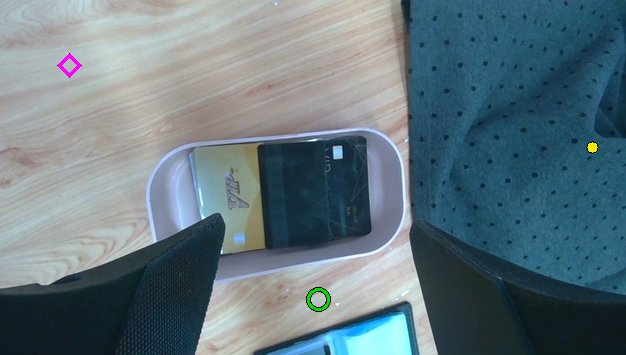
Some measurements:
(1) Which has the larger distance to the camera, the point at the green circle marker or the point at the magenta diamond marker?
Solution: The point at the green circle marker.
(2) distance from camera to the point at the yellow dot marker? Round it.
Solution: 25 cm.
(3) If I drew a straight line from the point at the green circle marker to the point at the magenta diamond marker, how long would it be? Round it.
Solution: 27 cm.
